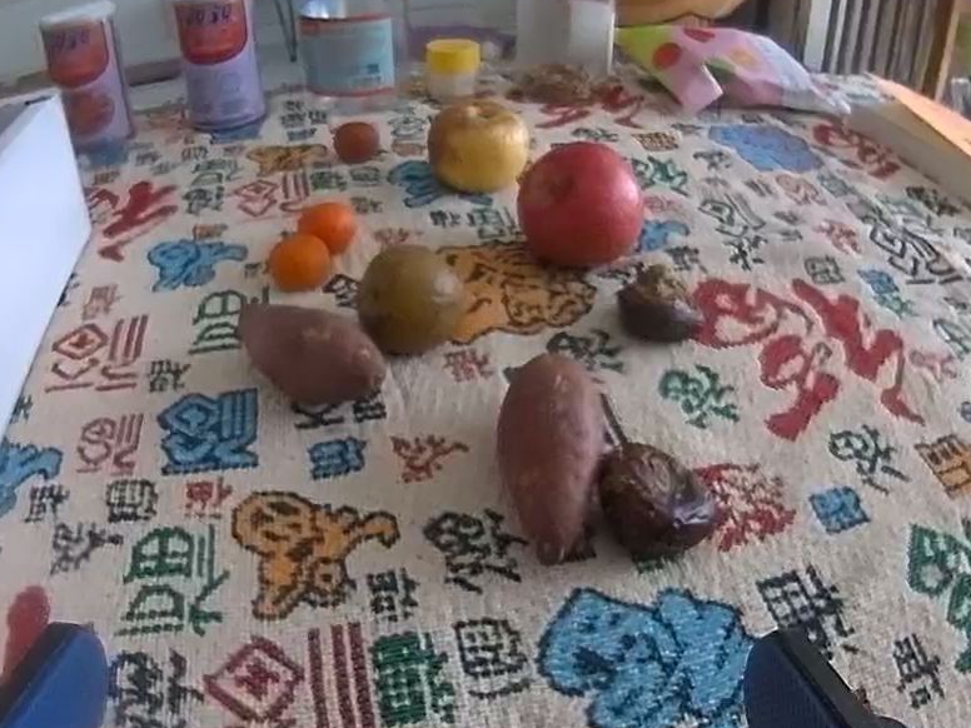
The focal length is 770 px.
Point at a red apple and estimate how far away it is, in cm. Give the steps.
Pixel: (579, 207)
Endpoints: (520, 225), (637, 186)
Size in pixels = √((637 − 520)² + (225 − 186)²) = 123 px
True size ≈ 6.4 cm
Depth = focal length × true size ÷ size in pixels = 770 × 6.4 ÷ 123 = 40.1 cm
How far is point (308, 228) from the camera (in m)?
0.42
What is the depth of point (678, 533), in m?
0.25
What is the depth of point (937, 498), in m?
0.28
